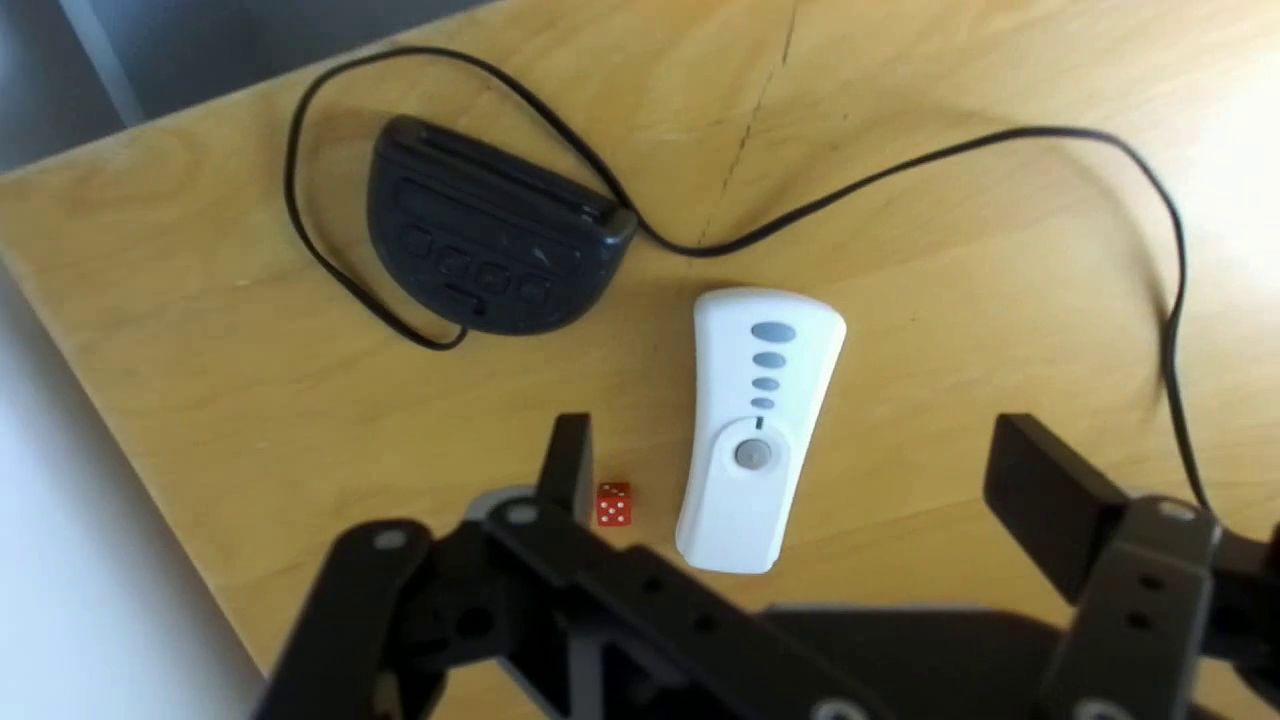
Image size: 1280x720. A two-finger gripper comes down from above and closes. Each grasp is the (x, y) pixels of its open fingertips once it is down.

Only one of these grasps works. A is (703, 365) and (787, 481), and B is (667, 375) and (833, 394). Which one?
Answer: B

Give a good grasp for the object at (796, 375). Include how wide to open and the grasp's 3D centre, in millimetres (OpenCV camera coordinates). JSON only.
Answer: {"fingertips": [[668, 421], [824, 429]], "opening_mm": 71, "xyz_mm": [46, 28, 330]}

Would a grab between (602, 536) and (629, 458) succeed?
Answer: Yes

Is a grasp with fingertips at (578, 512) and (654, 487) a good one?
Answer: Yes

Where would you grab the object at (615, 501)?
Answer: [[580, 497], [651, 501]]

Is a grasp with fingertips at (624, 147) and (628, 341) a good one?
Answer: No

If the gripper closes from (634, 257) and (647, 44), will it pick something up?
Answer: No

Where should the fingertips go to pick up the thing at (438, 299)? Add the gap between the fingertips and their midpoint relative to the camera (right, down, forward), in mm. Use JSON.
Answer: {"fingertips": [[472, 338], [523, 126]], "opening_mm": 90, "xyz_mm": [-60, -51, 296]}

